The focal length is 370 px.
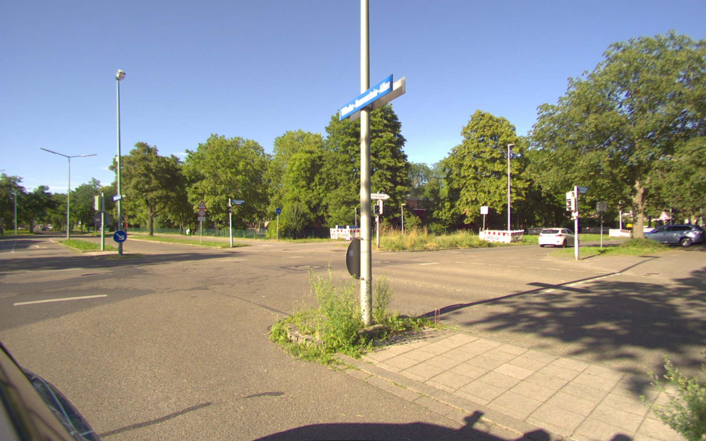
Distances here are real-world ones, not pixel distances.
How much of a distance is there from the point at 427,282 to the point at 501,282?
2213 mm

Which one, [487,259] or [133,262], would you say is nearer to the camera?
[133,262]

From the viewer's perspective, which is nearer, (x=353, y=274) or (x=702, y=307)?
(x=702, y=307)

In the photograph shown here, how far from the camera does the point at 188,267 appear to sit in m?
14.1

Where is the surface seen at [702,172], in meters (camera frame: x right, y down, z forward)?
(14.67, -1.86, 15.18)

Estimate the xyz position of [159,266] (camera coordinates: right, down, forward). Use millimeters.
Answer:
(-7379, 1807, 14356)

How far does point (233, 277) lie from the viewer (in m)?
11.0

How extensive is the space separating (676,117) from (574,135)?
456 cm

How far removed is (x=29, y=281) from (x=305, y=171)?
37567mm

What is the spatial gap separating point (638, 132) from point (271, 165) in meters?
55.2

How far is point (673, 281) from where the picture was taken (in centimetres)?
1109

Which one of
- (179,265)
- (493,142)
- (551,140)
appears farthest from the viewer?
(493,142)

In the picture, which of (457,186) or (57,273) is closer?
(57,273)

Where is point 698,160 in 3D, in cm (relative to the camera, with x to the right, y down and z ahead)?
(1504, -244, 1572)

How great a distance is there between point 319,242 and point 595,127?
864 inches

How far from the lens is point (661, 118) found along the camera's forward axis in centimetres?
1722

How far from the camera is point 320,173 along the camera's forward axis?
46539 millimetres

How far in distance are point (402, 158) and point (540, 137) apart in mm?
27834

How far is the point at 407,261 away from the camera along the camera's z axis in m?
17.8

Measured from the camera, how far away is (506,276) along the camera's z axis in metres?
11.3

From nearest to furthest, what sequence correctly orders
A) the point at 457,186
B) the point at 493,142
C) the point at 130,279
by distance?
1. the point at 130,279
2. the point at 457,186
3. the point at 493,142

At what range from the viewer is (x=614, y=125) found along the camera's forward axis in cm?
1754

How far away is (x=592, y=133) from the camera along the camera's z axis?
19.0 m
